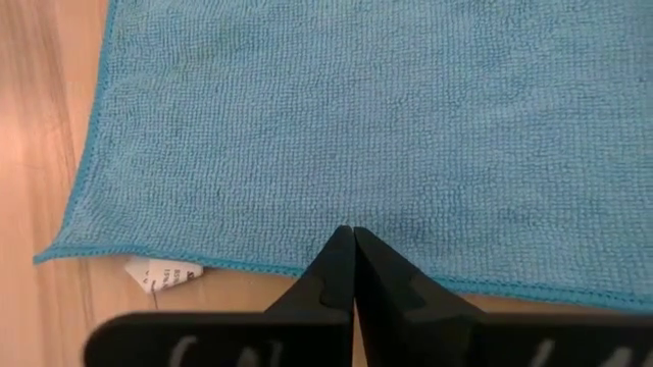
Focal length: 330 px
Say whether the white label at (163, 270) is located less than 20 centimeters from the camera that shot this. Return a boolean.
true
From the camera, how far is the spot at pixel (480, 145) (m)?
roughly 0.114 meters
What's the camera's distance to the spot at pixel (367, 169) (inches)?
roughly 4.7 inches
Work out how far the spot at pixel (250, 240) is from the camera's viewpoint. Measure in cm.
roughly 12.3 centimeters
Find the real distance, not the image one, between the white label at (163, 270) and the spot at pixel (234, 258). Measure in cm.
roughly 2.9 centimeters
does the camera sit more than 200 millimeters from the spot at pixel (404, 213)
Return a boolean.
false
